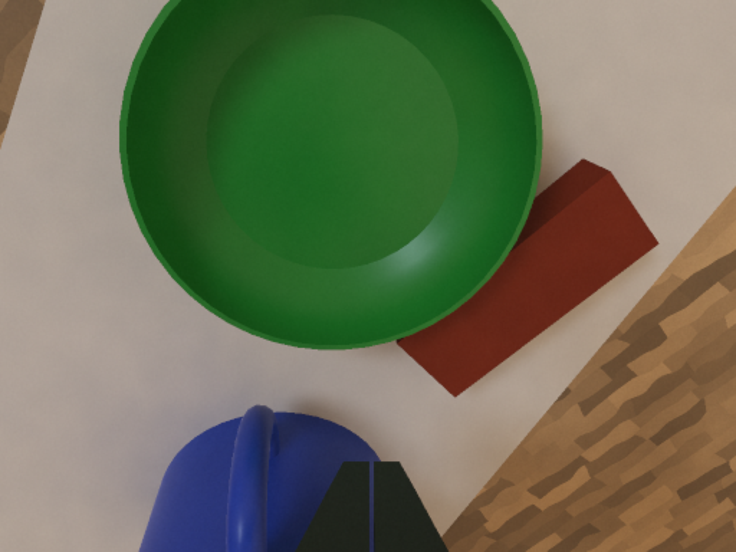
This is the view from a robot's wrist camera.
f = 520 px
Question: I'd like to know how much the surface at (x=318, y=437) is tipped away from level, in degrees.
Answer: 89 degrees

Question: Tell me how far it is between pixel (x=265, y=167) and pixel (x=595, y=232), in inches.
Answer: 4.0 in

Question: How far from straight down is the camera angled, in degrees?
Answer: 26 degrees

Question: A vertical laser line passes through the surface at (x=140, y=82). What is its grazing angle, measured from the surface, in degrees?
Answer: 9 degrees

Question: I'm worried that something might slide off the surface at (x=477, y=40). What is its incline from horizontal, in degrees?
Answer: 57 degrees

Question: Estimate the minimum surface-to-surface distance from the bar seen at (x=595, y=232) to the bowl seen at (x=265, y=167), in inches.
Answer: 0.3 in

